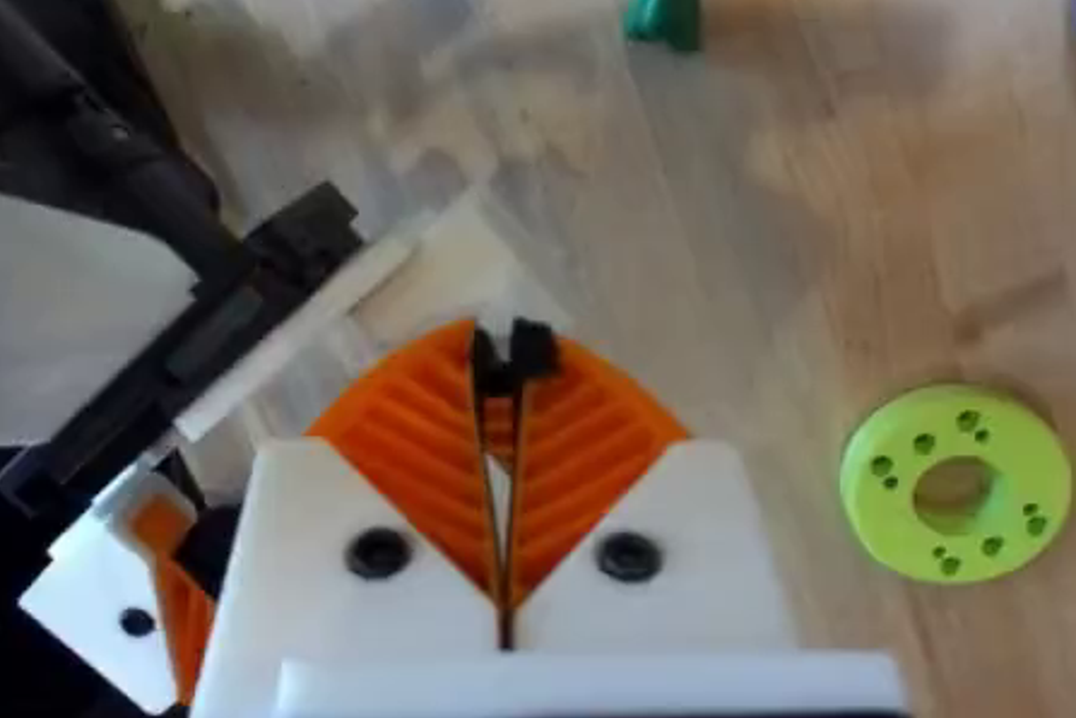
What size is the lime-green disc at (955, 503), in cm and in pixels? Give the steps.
True size: about 8.7 cm
Edge pixels: (955, 386), (955, 581)
Size in pixels = 581 - 386 = 195 px
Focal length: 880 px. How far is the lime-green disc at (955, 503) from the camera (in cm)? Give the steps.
Depth = focal length * true size / size in pixels = 880 * 8.7 / 195 = 39.3 cm
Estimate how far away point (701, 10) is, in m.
0.35
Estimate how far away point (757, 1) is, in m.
0.35
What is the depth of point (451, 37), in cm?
37.2
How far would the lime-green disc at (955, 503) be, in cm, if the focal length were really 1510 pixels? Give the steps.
Depth = focal length * true size / size in pixels = 1510 * 8.7 / 195 = 67.4 cm
